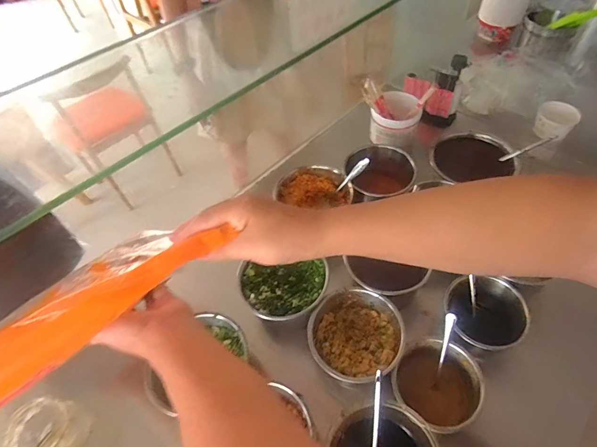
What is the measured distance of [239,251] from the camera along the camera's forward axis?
328mm

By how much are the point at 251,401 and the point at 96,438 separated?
49.2 cm

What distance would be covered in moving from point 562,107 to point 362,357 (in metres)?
0.81

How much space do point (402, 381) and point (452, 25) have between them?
1.16 m

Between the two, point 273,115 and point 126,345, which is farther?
point 273,115

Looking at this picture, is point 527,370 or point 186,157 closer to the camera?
point 527,370

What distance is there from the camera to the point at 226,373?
0.35 meters

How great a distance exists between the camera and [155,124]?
1.73 m

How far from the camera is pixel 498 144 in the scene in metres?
0.79

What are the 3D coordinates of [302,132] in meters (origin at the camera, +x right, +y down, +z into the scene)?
(0.018, -0.370, 1.444)

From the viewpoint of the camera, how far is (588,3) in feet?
3.83

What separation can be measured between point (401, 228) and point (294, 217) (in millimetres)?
94

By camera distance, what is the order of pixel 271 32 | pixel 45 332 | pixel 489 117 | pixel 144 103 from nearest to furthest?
pixel 45 332 < pixel 489 117 < pixel 271 32 < pixel 144 103

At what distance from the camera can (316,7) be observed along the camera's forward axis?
28.69 inches

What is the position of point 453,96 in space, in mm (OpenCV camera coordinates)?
(403, -330, 893)

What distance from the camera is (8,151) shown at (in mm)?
1629

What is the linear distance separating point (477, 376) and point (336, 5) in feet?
2.48

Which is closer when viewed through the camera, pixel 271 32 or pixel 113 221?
pixel 271 32

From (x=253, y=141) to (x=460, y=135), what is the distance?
852 millimetres

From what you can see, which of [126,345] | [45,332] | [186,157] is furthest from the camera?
[186,157]

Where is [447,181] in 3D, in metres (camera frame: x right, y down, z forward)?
(0.317, -0.090, 0.731)

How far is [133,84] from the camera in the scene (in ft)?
5.14

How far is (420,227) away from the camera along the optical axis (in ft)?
0.97
